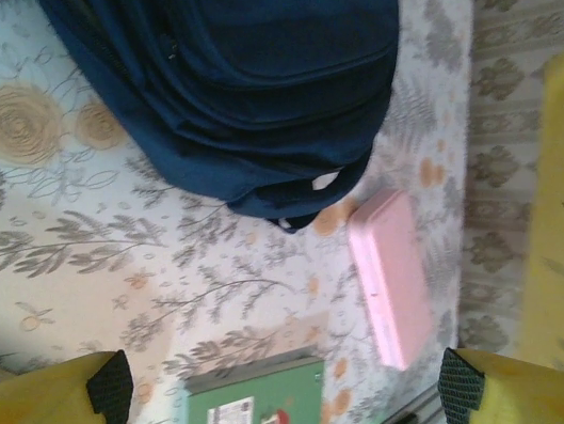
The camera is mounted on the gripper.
I'm trying to figure out if the spot at (453, 83) or the spot at (231, 252) is closer to the camera. Which? Tell me briefly. -> Going with the spot at (231, 252).
I'd like the distance from the camera to the spot at (204, 87). (Unit: cm) Tell me briefly. -> Maybe 23.5 cm.
From where this photo was taken, how far away is the spot at (401, 372)? (Unit: cm) Answer in a sentence. -> Its depth is about 52.8 cm.
Depth check: which is nearer the camera, the spot at (126, 114) or the spot at (354, 0)? Answer in a sentence. -> I'd say the spot at (126, 114).
